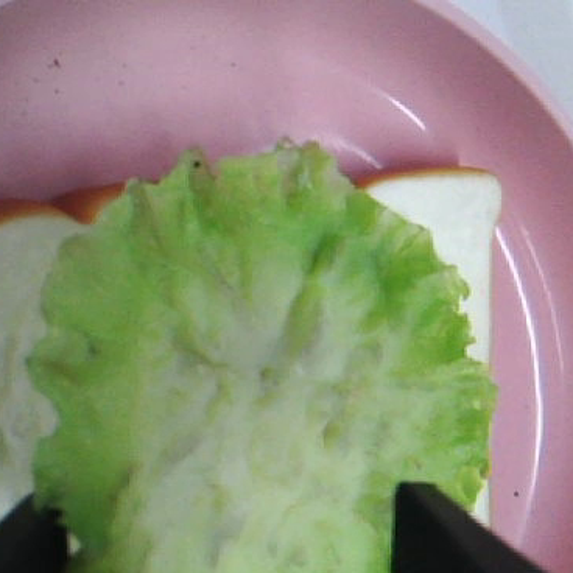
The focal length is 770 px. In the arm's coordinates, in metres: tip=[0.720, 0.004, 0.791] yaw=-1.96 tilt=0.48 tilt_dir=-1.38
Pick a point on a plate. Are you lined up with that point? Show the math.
Plate: at (35, 100)
Where the gripper would land: (224, 541)
Offset right in the picture ≈ -0.019 m
Offset up in the picture ≈ 0.073 m
Picture right, in the arm's axes = (cos(yaw), sin(yaw)) = (cos(-1.96), sin(-1.96)) = (-0.379, -0.925)
Picture up, in the arm's axes = (-sin(yaw), cos(yaw)) = (0.925, -0.379)
Move = offset right × picture right + offset up × picture up = -0.019 × (-0.379, -0.925) + 0.073 × (0.925, -0.379) = (0.075, -0.010) m
Goal = tip + move = (0.720, 0.004) + (0.075, -0.010) = (0.795, -0.006) m
Length of the move = √(0.075² + (-0.010)²) = 0.076 m
Lined up (within 0.02 m)? 0.076 ≥ 0.02, so no
